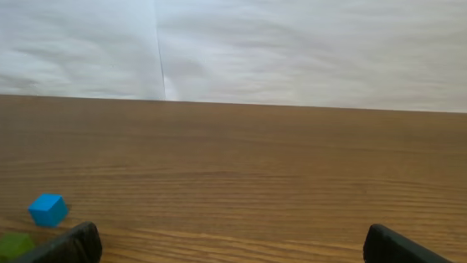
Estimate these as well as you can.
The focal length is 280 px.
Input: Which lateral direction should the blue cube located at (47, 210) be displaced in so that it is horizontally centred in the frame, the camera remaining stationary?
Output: right
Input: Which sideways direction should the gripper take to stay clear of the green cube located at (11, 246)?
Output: right
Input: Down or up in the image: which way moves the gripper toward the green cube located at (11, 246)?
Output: down
